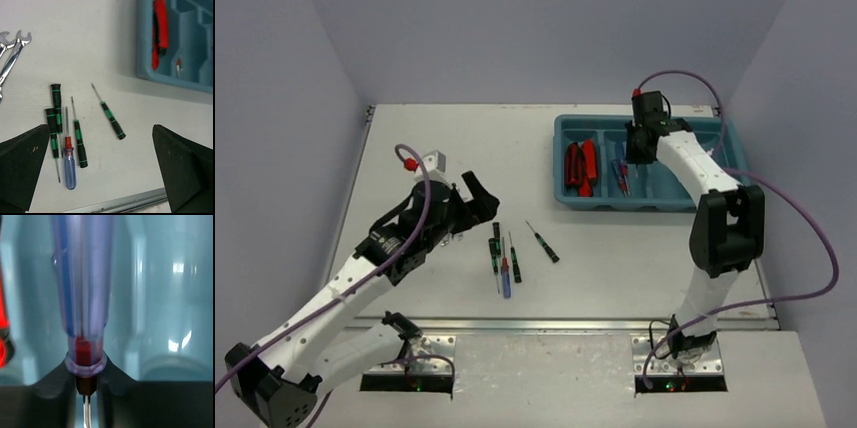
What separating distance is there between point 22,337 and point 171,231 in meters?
0.207

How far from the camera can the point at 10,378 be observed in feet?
0.843

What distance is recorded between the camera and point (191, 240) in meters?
0.244

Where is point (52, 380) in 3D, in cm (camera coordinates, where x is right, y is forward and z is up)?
(-2.4, 8.4, -2.6)

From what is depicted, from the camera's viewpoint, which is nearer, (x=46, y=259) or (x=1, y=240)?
(x=1, y=240)

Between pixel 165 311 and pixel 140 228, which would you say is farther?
pixel 165 311

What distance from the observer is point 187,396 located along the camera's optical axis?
3.4 cm

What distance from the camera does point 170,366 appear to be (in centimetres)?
27.3

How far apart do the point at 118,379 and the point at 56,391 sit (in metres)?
0.029

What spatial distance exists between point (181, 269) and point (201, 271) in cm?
2.3

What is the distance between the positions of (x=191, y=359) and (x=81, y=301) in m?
0.236

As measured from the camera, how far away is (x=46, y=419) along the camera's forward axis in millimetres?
48

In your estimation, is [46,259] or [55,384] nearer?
[55,384]

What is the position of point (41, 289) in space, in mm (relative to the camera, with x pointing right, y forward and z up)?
(-77, 227, 38)

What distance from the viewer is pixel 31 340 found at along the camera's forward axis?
201 mm

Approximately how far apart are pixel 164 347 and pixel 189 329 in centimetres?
4.0

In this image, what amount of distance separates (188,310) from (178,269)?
0.054m

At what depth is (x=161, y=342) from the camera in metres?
0.280

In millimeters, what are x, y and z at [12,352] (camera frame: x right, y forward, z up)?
(-121, 243, -40)

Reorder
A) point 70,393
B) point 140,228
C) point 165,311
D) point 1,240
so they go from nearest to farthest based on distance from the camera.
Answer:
point 70,393
point 1,240
point 140,228
point 165,311

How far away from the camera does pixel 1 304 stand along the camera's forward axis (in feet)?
0.659

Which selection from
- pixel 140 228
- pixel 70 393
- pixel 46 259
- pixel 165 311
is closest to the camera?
pixel 70 393

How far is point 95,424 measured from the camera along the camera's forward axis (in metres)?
0.200
